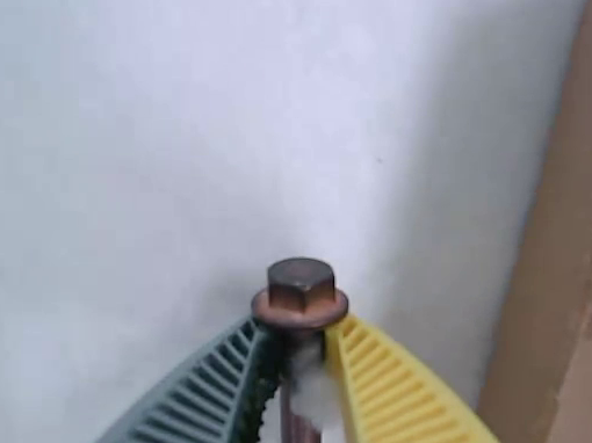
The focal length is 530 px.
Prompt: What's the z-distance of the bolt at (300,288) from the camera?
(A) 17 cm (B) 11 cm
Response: (B) 11 cm

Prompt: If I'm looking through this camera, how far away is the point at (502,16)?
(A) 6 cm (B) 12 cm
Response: (B) 12 cm

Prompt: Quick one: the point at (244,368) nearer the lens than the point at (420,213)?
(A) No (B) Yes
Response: (B) Yes

